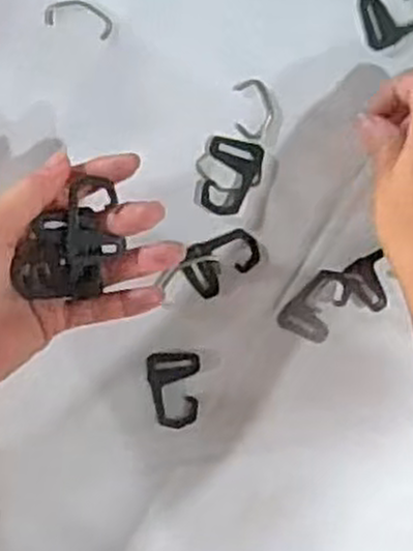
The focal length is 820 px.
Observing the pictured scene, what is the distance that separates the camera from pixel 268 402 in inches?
18.80

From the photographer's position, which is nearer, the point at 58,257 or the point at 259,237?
the point at 58,257

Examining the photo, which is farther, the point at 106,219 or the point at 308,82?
the point at 308,82

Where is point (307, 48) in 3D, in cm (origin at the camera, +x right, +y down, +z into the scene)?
(5.6, -12.5, 44.8)

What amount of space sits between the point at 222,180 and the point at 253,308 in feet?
0.24

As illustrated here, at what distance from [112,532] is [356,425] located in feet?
0.49

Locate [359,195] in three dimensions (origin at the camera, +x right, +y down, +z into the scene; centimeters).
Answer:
(8.6, -4.6, 46.8)

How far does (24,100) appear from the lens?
42.7cm

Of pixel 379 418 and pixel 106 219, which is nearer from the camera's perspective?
pixel 106 219

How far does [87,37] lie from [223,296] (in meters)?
0.16

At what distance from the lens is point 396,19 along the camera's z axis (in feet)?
1.49

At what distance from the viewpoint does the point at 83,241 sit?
0.40 meters

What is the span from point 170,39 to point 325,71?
0.288 feet

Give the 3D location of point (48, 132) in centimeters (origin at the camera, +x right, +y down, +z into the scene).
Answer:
(-8.5, -7.7, 43.2)

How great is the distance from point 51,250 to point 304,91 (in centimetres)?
16.6

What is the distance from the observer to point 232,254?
1.514 feet

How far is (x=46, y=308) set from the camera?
40.7cm

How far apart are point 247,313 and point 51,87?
16.6 cm

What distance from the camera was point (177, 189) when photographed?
0.45 meters

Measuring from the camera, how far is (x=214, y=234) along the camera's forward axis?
1.498 feet

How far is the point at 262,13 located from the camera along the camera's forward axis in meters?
0.44
